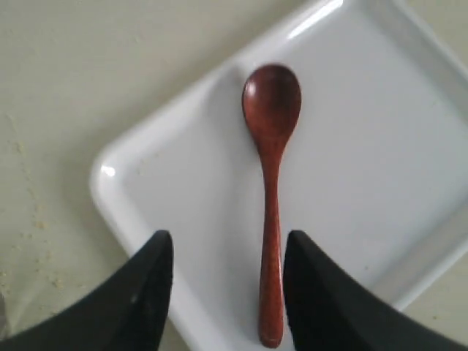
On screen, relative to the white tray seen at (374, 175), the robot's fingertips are lower.
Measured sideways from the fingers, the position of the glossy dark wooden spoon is 0.029 meters right.
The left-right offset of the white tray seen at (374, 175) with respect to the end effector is 0.099 meters right.
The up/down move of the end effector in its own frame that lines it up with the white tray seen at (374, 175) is 0.025 meters down.
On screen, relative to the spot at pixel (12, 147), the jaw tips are lower.
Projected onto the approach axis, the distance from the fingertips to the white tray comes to 0.126 meters.
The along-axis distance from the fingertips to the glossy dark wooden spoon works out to 0.142 meters.
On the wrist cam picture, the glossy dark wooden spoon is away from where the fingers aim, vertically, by 0.032 meters up.
